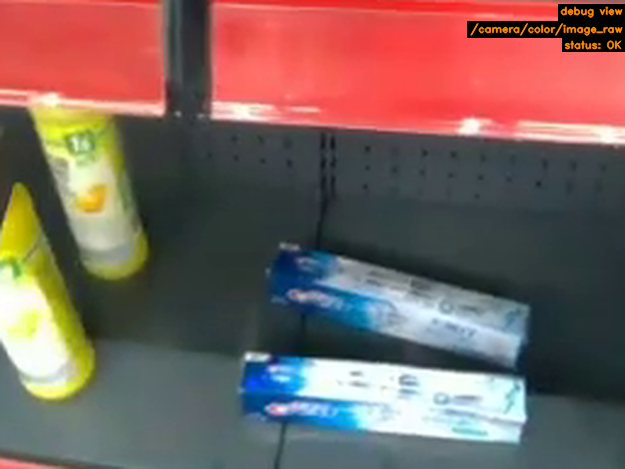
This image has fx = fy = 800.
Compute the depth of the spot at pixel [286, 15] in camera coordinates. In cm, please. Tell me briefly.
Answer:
I'd estimate 22.8 cm.
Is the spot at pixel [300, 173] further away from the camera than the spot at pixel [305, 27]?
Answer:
Yes
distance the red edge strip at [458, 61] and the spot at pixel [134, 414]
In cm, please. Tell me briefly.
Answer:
I'd say 44.0 cm.
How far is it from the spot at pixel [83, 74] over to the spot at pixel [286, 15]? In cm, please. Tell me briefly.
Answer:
Looks like 6.9 cm.
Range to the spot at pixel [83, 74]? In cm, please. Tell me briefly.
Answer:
The camera is 24.9 cm from the spot at pixel [83, 74].
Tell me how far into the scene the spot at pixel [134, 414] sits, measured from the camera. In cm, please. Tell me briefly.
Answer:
The spot at pixel [134, 414] sits about 58.8 cm away.
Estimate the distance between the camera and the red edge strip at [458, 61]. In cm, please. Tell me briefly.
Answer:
Approximately 22.8 cm.
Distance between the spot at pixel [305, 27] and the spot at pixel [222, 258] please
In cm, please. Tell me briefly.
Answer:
That's roughly 46.0 cm.
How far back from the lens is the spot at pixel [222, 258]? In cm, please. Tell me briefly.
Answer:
Maybe 67.6 cm.
